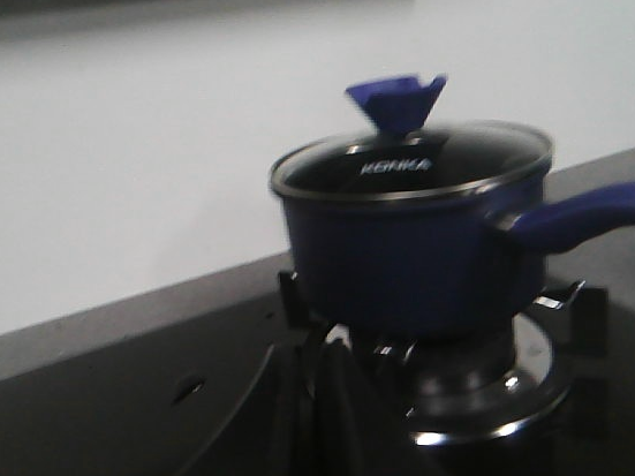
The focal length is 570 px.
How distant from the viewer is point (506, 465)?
11.80 inches

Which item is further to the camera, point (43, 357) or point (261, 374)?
point (43, 357)

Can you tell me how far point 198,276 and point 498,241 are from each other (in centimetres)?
37.6

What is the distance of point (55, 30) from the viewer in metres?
0.475

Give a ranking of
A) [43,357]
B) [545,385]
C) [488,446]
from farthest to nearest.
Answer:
1. [43,357]
2. [545,385]
3. [488,446]

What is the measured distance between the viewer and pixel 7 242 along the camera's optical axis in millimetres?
509

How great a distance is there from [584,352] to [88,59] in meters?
0.452

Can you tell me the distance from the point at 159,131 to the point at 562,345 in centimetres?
38.5

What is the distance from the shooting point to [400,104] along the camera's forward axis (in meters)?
0.320

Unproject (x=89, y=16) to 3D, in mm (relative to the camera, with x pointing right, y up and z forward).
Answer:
(-195, 189, 482)

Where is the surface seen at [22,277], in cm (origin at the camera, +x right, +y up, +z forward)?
(-27.1, -3.6, 52.3)

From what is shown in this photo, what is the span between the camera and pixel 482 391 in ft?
1.074

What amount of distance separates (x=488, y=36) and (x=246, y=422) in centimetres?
65.0

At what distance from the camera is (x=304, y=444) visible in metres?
0.107

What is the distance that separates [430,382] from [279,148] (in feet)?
1.079

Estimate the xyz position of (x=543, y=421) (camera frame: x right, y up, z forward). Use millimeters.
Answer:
(126, -102, 323)

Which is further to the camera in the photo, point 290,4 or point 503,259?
point 290,4

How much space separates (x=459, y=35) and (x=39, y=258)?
49.1cm

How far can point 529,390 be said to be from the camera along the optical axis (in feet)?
1.090

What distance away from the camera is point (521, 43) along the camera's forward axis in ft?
2.185

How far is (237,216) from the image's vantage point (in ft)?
1.936

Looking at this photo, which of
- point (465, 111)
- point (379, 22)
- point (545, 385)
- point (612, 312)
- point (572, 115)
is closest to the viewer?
point (545, 385)

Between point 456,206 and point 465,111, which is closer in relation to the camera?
point 456,206
